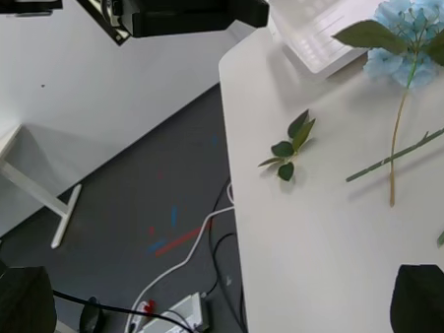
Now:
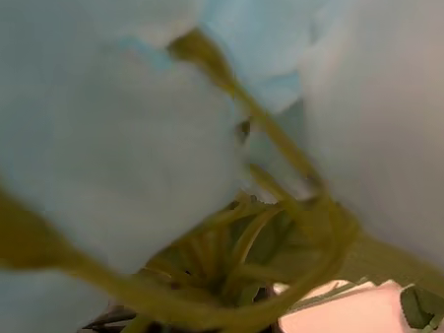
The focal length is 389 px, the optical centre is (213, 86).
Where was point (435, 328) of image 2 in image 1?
out of view
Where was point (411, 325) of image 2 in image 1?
out of view
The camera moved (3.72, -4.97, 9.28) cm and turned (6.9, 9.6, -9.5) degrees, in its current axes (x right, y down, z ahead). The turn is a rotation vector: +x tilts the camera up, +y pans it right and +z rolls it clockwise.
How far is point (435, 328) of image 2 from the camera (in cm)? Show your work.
Match in image 1: out of view, so can't triangulate
Depth ≈ 34.1 cm
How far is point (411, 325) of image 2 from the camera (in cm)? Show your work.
Match in image 1: out of view, so can't triangulate
Depth ≈ 35.1 cm
